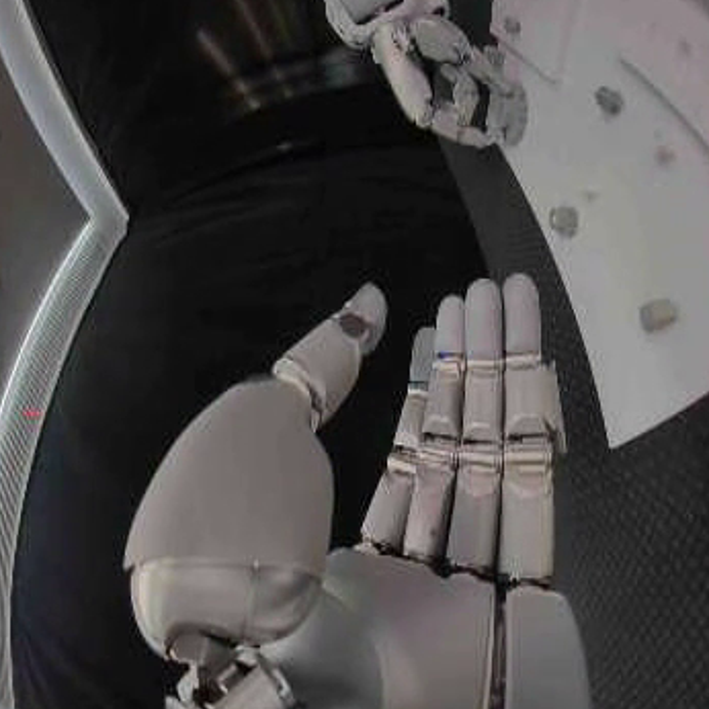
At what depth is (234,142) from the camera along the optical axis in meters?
1.275

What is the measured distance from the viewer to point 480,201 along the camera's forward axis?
461 millimetres

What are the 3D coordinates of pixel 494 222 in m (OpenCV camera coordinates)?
(0.226, -0.175, 0.408)

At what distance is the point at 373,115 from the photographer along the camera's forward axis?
1221mm

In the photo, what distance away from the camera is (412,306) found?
33.78 inches

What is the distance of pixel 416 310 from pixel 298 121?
103.7cm

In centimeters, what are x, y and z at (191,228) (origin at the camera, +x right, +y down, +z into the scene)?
(-83.1, -54.0, 126.2)

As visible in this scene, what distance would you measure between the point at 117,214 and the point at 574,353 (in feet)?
6.998

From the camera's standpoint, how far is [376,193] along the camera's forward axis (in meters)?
1.145

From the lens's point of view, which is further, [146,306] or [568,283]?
[146,306]

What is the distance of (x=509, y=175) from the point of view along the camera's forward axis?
32.5 centimetres

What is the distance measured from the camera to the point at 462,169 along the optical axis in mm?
539

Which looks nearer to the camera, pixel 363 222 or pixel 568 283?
pixel 568 283

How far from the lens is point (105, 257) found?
121.9 cm

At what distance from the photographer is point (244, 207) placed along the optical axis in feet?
4.089

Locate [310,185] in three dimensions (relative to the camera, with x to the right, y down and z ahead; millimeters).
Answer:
(-203, -645, 1243)

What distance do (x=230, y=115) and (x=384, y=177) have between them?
820mm

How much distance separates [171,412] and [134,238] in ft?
3.911

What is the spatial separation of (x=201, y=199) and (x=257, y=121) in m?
0.476

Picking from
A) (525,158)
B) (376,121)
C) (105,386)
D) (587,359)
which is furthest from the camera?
(376,121)

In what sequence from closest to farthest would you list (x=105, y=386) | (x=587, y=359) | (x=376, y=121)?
(x=587, y=359)
(x=105, y=386)
(x=376, y=121)

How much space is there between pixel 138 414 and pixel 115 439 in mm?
126

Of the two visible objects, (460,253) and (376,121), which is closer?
(460,253)
